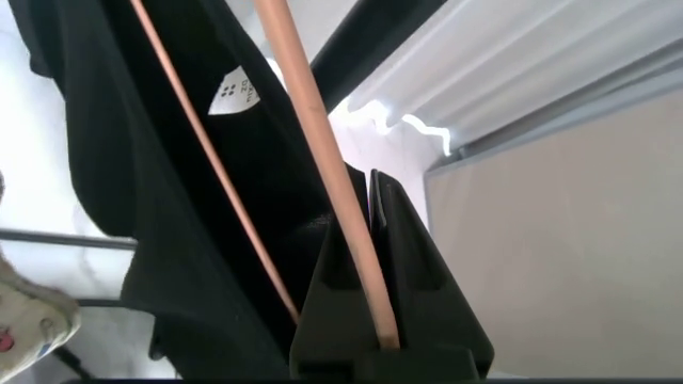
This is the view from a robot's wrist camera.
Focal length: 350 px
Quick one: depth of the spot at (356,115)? 1485 mm
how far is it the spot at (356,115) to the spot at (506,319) 963 mm
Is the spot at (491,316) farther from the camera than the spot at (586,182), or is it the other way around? The spot at (491,316)
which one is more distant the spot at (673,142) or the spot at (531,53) The spot at (531,53)
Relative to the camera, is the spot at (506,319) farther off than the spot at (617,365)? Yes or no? Yes
